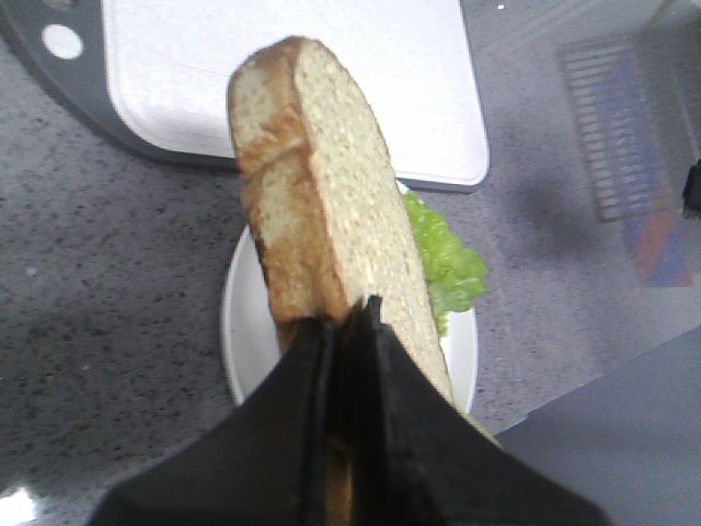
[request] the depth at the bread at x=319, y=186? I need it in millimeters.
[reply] Its depth is about 121 millimeters.
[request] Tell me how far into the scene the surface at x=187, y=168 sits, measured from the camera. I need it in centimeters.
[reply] Close to 26.6 centimeters.
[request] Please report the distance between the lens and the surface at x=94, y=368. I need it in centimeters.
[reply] 21.7 centimeters.
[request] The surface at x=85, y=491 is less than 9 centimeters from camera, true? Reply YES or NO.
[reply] NO
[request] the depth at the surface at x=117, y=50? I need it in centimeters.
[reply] The surface at x=117, y=50 sits about 25.0 centimeters away.
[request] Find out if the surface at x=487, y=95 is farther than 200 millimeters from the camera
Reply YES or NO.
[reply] YES
